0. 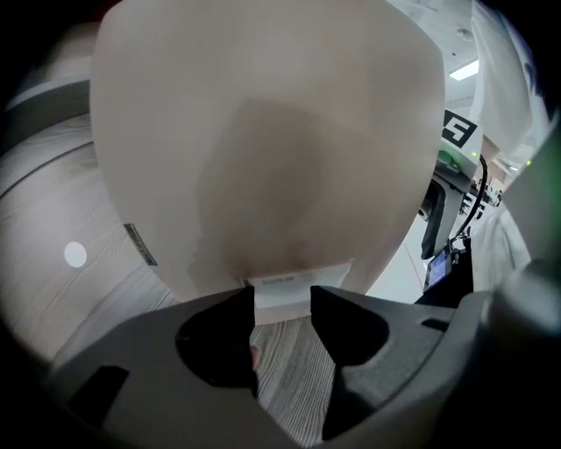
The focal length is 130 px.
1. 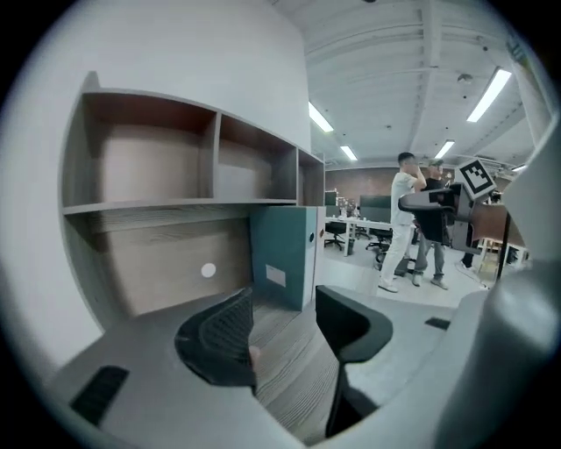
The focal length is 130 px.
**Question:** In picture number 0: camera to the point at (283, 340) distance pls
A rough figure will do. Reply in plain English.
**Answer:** The scene depth at the point at (283, 340) is 6 inches.

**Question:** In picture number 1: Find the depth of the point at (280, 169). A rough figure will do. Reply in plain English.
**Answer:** The camera is separated from the point at (280, 169) by 21 inches.

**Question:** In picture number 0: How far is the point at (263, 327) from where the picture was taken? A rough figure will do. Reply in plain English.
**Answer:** The camera is separated from the point at (263, 327) by 6 inches.

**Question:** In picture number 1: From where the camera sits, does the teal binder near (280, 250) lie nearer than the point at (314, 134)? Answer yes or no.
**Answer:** yes

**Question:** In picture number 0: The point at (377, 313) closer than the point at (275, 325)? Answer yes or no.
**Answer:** yes

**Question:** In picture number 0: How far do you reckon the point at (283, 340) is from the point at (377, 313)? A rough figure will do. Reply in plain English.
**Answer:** The direct distance between the point at (283, 340) and the point at (377, 313) works out to 7 inches.

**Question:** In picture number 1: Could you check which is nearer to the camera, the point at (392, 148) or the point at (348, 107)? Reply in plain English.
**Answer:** Comparing the point at (392, 148) and the point at (348, 107), the smaller distance from the camera belongs to the point at (348, 107).

